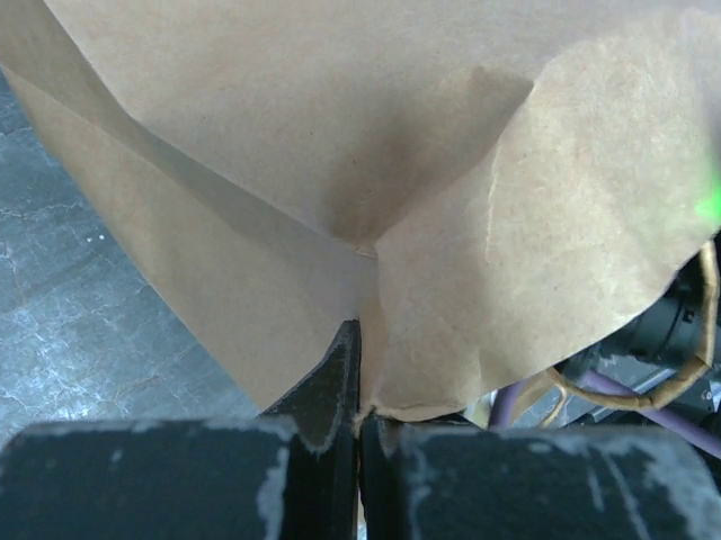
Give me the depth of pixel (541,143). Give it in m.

The depth is 0.087 m.

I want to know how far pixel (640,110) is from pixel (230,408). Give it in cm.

Roughly 32.5 cm.

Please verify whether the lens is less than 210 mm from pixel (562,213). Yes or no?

yes

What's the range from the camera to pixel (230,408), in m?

Estimated at 0.351 m.

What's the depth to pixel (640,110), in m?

Approximately 0.093 m.

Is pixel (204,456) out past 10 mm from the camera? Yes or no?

yes

